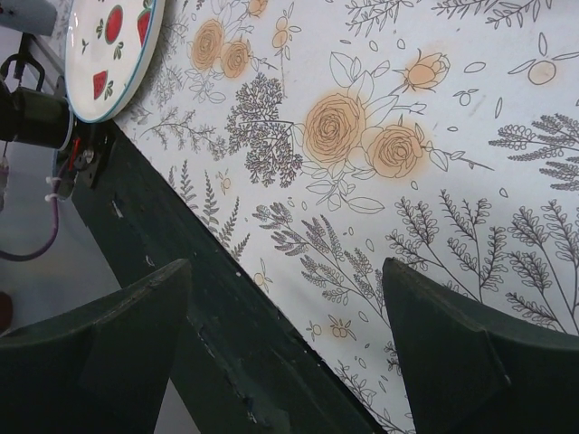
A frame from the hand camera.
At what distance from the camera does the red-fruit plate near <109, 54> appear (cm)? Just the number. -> 37.4
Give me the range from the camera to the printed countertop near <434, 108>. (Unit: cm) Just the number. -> 16.4
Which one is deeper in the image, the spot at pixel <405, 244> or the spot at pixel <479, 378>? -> spot at pixel <405, 244>
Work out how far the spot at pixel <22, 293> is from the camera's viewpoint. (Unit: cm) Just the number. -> 55.6
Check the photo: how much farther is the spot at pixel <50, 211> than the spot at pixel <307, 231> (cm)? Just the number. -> 28.5
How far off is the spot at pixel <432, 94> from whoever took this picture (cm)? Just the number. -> 16.5
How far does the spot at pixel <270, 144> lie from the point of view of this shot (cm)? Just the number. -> 22.9
